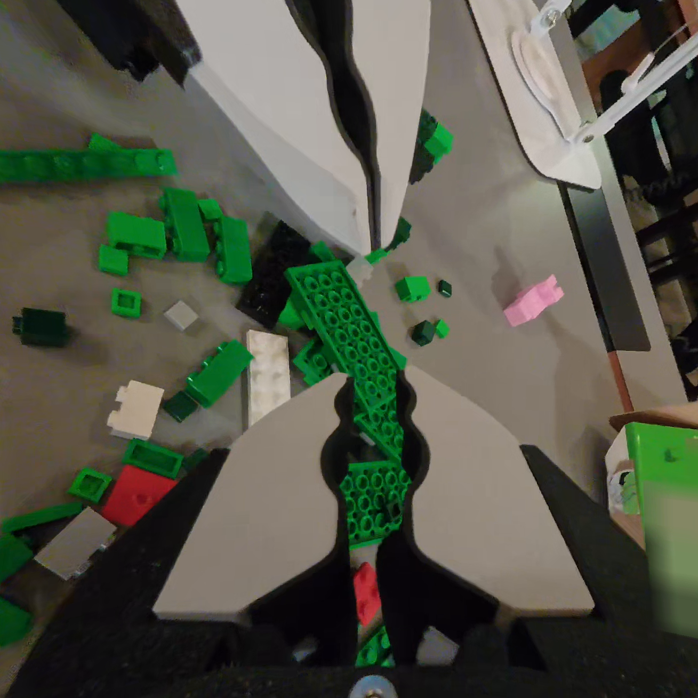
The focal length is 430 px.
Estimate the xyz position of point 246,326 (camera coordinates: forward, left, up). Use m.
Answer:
(0.173, 0.039, 0.007)

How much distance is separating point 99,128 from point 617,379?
1.272 ft

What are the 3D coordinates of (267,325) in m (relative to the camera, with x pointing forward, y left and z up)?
(0.174, 0.031, 0.007)

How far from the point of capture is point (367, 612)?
0.481 ft

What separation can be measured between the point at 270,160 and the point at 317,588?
91 mm

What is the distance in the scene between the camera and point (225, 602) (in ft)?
0.200

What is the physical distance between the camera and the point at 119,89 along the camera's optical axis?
0.179 m

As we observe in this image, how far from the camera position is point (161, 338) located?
6.02 inches

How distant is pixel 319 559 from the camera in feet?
0.219

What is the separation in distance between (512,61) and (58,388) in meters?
0.464

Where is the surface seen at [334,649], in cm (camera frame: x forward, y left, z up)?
(14.0, 0.5, -10.7)

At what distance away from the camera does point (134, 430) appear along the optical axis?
13.0 centimetres

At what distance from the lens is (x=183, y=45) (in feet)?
0.297

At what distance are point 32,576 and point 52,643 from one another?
69 mm

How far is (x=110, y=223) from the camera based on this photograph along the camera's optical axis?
0.151 m

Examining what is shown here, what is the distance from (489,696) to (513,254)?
1.024 feet

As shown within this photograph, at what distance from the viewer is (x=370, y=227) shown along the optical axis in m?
0.122
